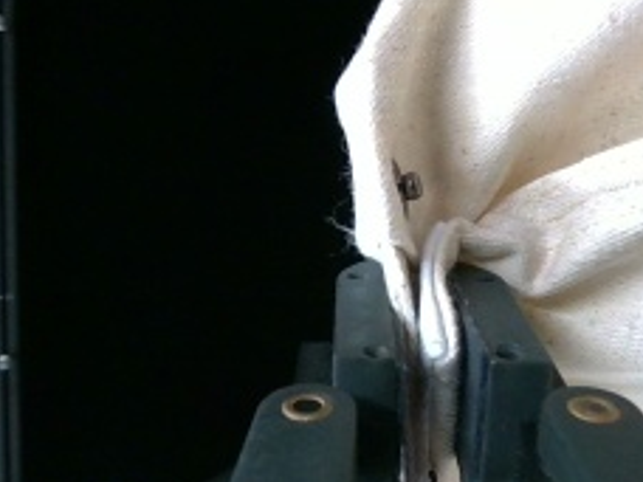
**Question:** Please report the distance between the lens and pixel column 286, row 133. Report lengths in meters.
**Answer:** The camera is 1.218m from pixel column 286, row 133.

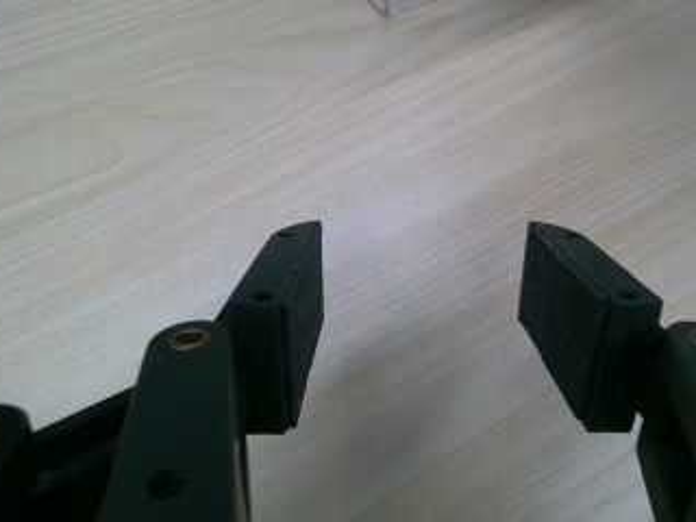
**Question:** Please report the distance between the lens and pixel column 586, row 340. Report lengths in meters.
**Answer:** The camera is 0.075m from pixel column 586, row 340.

